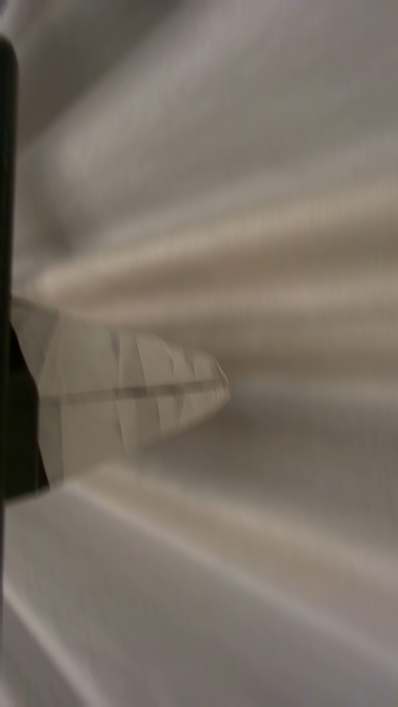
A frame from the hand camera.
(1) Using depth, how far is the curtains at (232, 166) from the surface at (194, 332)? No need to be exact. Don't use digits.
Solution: Eight centimetres.
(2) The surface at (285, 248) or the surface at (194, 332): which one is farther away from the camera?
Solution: The surface at (194, 332).
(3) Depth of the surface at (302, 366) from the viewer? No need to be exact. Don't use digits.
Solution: Fourteen centimetres.
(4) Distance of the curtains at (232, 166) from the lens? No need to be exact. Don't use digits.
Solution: Sixteen centimetres.
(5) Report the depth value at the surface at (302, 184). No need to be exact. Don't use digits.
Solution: Fourteen centimetres.
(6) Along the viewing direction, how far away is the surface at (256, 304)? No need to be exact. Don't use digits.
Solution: Fifteen centimetres.
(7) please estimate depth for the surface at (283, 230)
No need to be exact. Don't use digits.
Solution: Fourteen centimetres.
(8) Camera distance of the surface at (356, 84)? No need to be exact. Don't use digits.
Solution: Twelve centimetres.
